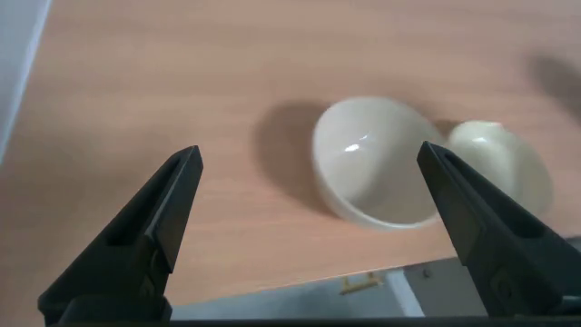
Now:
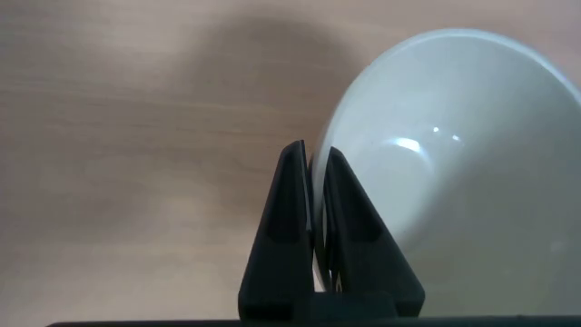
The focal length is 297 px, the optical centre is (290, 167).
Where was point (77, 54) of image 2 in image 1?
[183, 137]
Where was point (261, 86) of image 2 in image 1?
[284, 141]
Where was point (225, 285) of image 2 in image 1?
[284, 254]
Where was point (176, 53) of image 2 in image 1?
[234, 129]
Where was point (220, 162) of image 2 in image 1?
[268, 185]
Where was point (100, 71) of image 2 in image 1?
[196, 144]
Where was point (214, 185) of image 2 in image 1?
[268, 198]
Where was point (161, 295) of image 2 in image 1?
[248, 262]
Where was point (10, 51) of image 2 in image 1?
[150, 140]
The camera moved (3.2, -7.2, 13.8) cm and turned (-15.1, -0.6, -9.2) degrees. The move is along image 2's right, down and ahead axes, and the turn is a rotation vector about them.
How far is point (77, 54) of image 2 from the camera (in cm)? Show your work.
In image 1: (183, 137)
Lens distortion: small
With the camera's turn undone = (183, 137) rotated by (15.1, 0.6, 9.2) degrees = (192, 36)
Parallax in x = 192 − 77 = 115 px
Pixels from centre = 192 − 290 = -98 px
Depth = (focal length × move right − pixels from centre × move ahead) / parallax = (297 × 3.2 − (-98) × 13.8) / 115 = (950.4 − (-1352.4)) / 115 = 2302.8 / 115 = 20.0 cm
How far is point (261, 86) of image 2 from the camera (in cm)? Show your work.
In image 1: (284, 141)
Lens distortion: small
With the camera's turn undone = (284, 141) rotated by (15.1, 0.6, 9.2) degrees = (298, 58)
Parallax in x = 298 − 261 = 37 px
Pixels from centre = 298 − 290 = 8 px
Depth = (focal length × move right − pixels from centre × move ahead) / parallax = (297 × 3.2 − 8 × 13.8) / 37 = (950.4 − 110.4) / 37 = 840 / 37 = 22.7 cm
